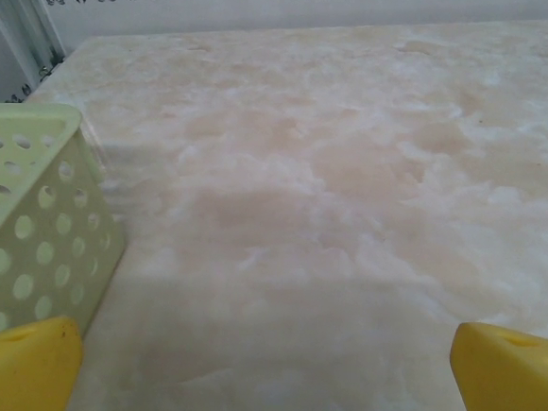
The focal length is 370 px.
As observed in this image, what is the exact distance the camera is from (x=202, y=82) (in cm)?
33.4

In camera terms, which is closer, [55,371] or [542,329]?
[55,371]

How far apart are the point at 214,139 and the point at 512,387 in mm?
236

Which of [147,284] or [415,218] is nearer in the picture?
[147,284]

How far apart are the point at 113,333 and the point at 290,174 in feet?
0.452

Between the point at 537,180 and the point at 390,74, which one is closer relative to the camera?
the point at 537,180

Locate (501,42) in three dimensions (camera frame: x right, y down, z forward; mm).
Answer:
(215, -155, 354)

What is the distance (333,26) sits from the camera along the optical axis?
0.409 m

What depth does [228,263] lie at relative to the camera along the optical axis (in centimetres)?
19.8

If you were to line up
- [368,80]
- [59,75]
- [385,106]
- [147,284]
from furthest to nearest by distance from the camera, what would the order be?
[59,75] → [368,80] → [385,106] → [147,284]

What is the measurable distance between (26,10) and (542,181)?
1.676 ft

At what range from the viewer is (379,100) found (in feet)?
0.976

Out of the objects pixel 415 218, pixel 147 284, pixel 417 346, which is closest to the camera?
pixel 417 346

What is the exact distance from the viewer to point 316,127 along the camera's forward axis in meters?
0.278

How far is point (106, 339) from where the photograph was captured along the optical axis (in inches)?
6.75

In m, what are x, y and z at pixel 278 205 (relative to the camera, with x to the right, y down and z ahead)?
(0.002, 0.000, 0.225)

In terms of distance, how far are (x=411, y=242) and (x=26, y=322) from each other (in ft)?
0.589

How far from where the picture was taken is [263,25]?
413 mm

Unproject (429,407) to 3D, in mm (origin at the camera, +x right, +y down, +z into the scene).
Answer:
(61, 79, 146)

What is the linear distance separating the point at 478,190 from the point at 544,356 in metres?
0.171

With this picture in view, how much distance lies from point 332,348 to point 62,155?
0.137 metres

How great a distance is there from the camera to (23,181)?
4.97 inches

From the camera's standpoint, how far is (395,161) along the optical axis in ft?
0.809
